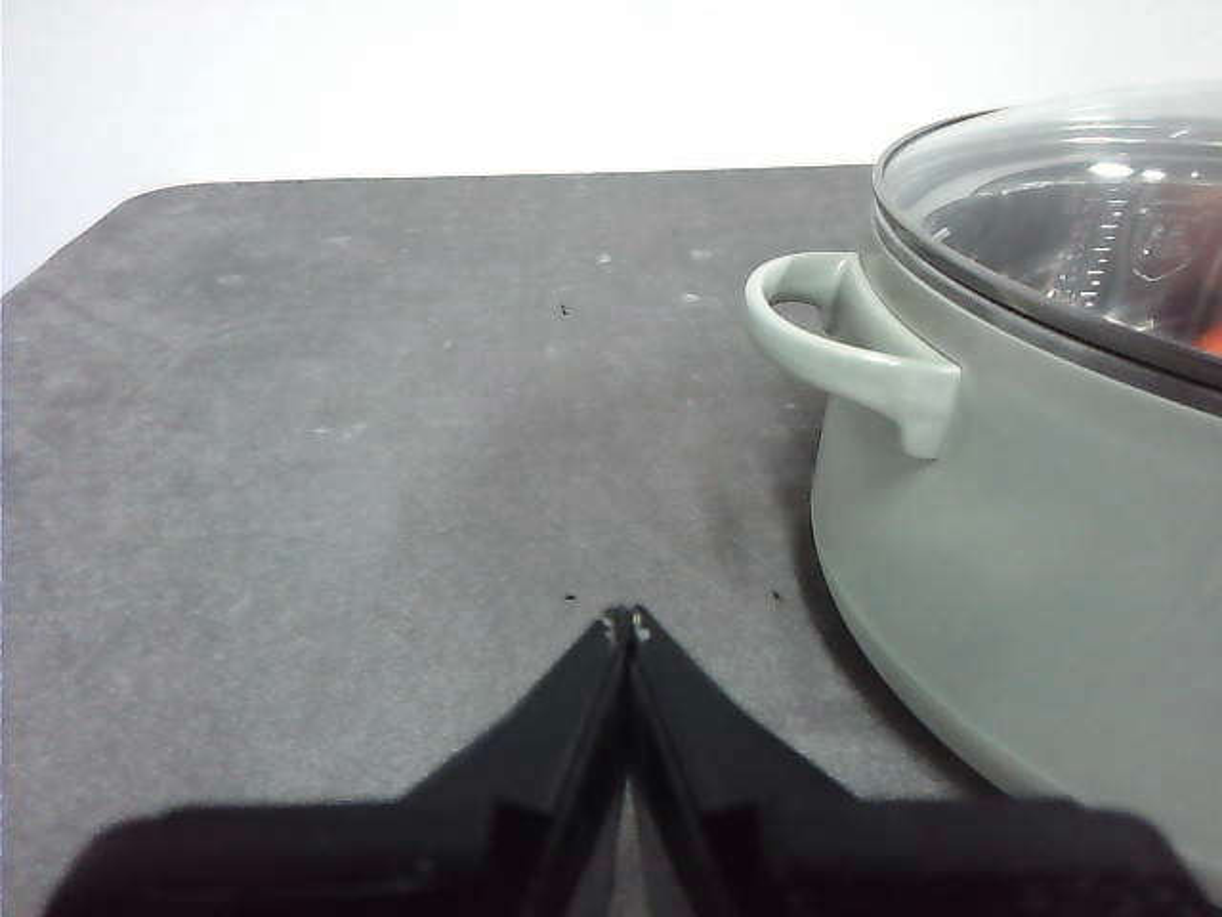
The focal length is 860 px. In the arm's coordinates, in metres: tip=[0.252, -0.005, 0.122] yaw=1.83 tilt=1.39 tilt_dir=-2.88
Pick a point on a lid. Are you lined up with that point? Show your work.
Lid: pixel (1075, 211)
Spot straight below the gripper: below the image
Error right in the image ~ 0.157 m
Error up in the image ~ 0.205 m
Image right, in the arm's axes = (cos(yaw), sin(yaw)) = (cos(1.83), sin(1.83)) = (-0.256, 0.967)
Image up, in the arm's axes = (-sin(yaw), cos(yaw)) = (-0.967, -0.256)
Move = error right * image right + error up * image up = 0.157 * (-0.256, 0.967) + 0.205 * (-0.967, -0.256) = (-0.238, 0.099) m
Target = tip + move = (0.252, -0.005) + (-0.238, 0.099) = (0.014, 0.094) m
Distance to move = sqrt((-0.238)**2 + 0.099**2) = 0.258 m
Lined up (within 0.02 m)? 0.258 >= 0.02, so no
